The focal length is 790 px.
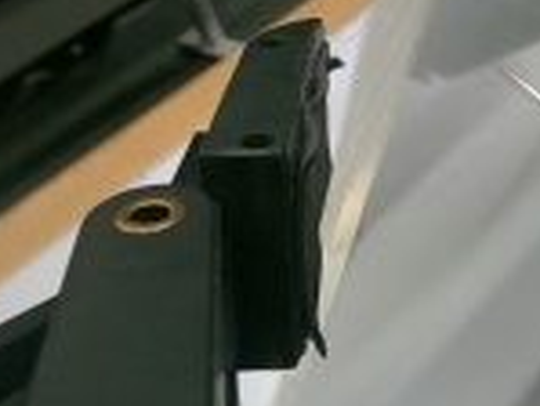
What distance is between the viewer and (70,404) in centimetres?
6.4

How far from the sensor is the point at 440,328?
1.130 ft

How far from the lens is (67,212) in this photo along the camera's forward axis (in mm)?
560

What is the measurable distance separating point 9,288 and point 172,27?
6.405 feet

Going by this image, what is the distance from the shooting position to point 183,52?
2.191m

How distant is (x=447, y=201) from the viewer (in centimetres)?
40.2

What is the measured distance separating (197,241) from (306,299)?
21mm

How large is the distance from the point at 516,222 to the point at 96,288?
328 millimetres

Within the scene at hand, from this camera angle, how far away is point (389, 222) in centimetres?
40.5

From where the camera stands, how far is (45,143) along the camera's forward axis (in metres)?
2.043

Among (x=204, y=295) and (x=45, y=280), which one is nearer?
(x=204, y=295)

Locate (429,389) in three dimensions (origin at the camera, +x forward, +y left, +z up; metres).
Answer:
(0.324, -0.066, -0.076)

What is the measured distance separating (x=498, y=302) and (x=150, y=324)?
0.971ft

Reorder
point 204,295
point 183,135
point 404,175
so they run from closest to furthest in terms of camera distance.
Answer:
point 204,295 < point 404,175 < point 183,135

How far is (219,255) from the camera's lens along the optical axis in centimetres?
7.8

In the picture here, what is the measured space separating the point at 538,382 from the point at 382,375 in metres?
0.066

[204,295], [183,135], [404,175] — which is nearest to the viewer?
[204,295]

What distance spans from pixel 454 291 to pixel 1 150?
6.209ft

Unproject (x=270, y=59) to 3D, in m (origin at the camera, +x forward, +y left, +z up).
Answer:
(0.104, 0.000, 0.019)

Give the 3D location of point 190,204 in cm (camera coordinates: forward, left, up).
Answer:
(8.4, 0.8, 0.0)

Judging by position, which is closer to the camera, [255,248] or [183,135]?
[255,248]

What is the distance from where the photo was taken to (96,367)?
0.218 ft

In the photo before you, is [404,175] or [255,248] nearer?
[255,248]
